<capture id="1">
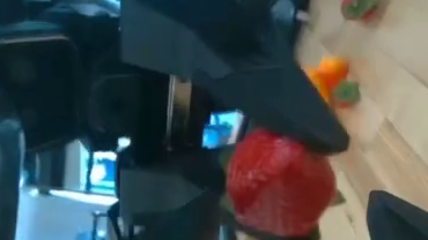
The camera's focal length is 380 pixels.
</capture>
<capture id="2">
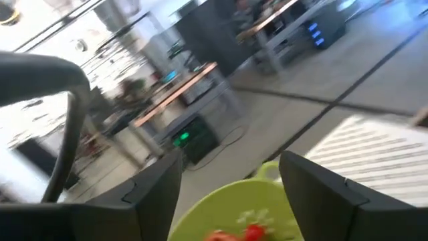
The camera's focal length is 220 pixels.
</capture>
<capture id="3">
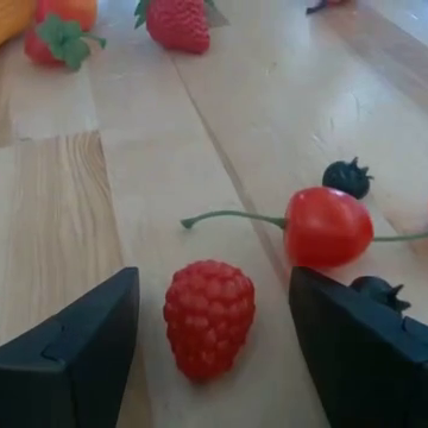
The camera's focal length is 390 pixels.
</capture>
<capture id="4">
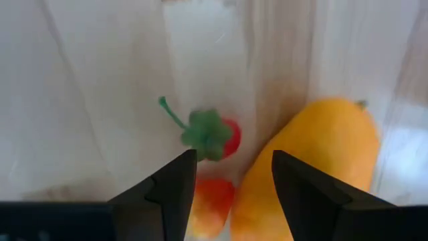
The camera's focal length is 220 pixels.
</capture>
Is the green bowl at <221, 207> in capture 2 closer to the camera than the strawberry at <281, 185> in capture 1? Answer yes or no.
No
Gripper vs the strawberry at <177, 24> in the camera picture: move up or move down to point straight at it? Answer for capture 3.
Up
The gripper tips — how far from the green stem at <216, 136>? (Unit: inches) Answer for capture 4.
0.6 inches
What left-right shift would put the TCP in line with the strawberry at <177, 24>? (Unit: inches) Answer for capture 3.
0.6 inches to the left
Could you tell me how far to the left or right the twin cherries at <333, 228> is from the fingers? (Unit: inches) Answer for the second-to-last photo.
1.1 inches to the right
